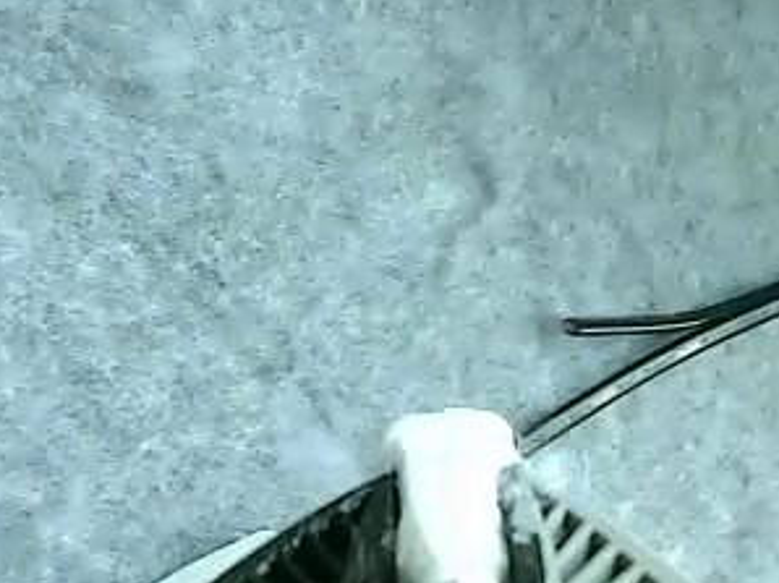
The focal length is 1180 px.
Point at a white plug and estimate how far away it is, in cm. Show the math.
Pixel: (453, 456)
Opposite edges: (402, 578), (506, 569)
Span in pixels = sqrt((506 - 402)^2 + (578 - 569)^2) = 104 px
Physical span: about 1.1 cm
Distance = focal length * physical span / span in pixels = 1180 * 1.1 / 104 = 12.5 cm
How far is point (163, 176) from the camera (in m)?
0.200
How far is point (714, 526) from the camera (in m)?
0.292
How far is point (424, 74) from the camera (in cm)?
23.1
